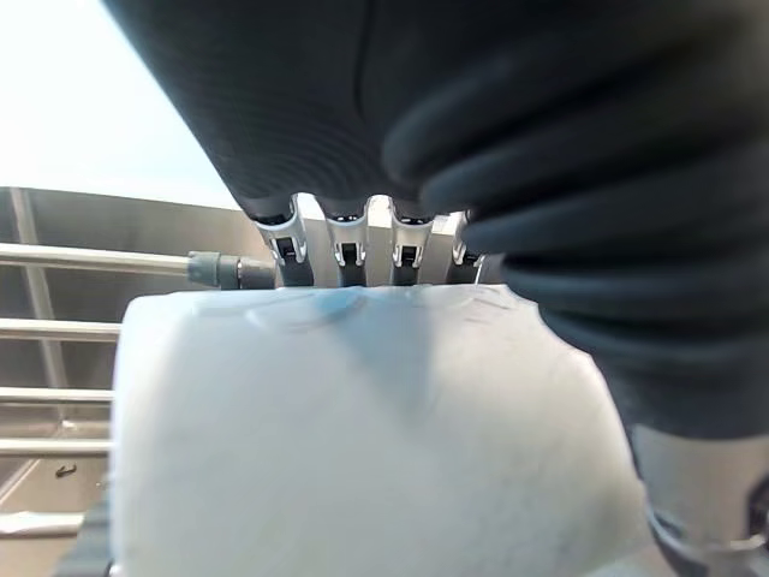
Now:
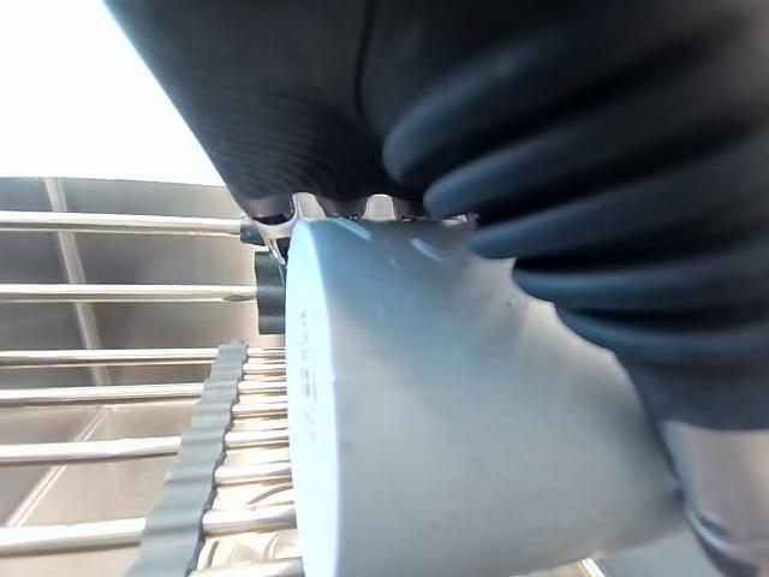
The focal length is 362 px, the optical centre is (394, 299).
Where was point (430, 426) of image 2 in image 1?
out of view
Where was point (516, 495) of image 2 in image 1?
out of view
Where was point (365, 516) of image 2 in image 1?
out of view
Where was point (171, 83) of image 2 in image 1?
on the gripper
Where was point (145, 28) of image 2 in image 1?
on the gripper
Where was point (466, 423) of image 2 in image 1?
out of view
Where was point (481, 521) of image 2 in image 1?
out of view
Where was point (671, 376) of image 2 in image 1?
on the gripper
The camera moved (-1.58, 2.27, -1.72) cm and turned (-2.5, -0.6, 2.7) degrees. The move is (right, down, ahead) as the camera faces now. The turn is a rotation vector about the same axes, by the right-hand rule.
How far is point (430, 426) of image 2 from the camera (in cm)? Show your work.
Match in image 1: out of view, so can't triangulate
Estimated depth ≈ 6.7 cm
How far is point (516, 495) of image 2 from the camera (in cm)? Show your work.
Match in image 1: out of view, so can't triangulate
Estimated depth ≈ 7.0 cm
